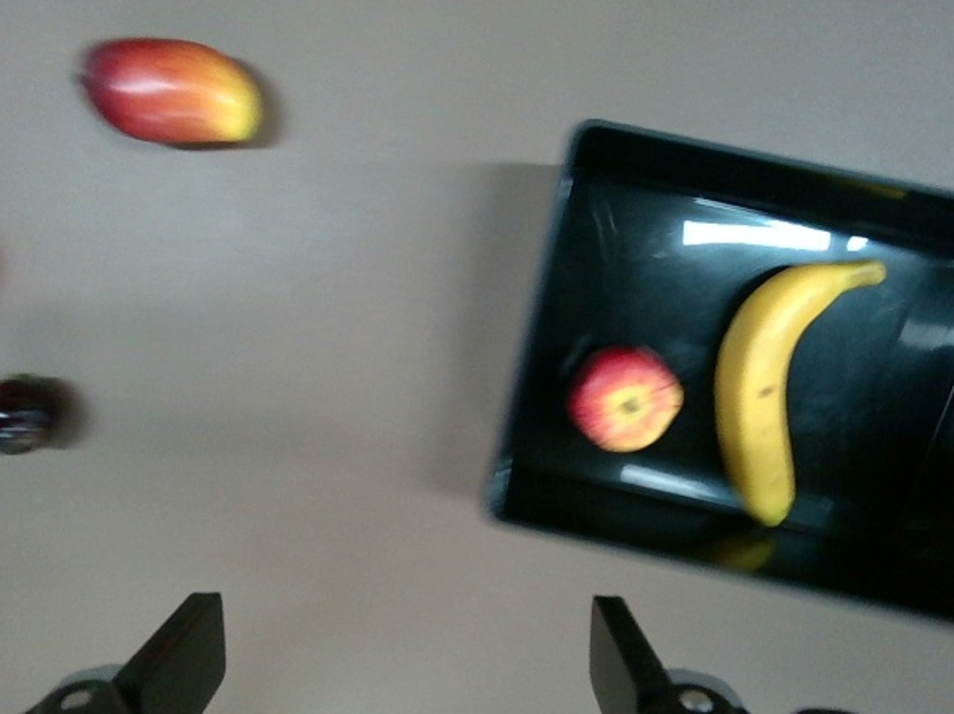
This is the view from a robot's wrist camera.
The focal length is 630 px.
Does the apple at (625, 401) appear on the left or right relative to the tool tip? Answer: Right
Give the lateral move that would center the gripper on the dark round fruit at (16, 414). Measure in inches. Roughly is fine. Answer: 13 inches to the left
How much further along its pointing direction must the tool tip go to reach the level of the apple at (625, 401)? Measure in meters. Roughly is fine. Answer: Around 0.24 meters
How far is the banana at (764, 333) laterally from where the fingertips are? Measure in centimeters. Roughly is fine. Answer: 22 centimeters to the right
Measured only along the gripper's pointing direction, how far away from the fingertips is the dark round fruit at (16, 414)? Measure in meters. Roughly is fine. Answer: Around 0.31 meters
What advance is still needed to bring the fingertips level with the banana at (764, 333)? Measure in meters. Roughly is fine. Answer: Around 0.25 meters
